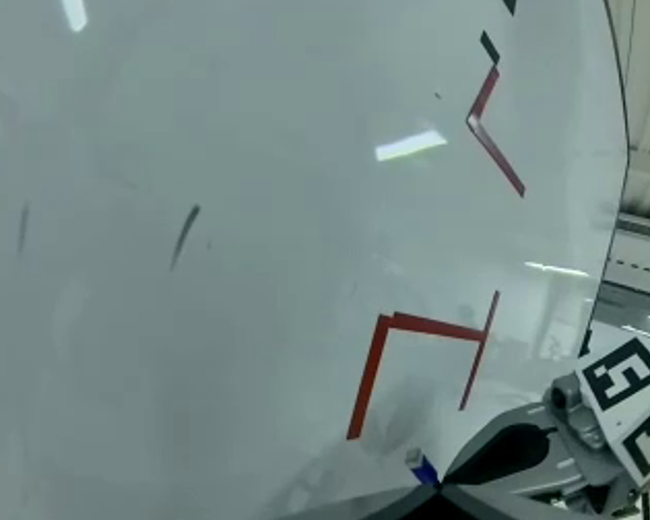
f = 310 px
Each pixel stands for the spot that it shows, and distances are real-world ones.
how far point <618, 298> from point <518, 236>
Roughly is fine.
Around 5528 millimeters
Point <601, 320> is how far from the camera? Roughly is fine.
Around 3632 millimeters
Distance of point <516, 62> from the lens? Roughly is fine.
Around 221 millimeters
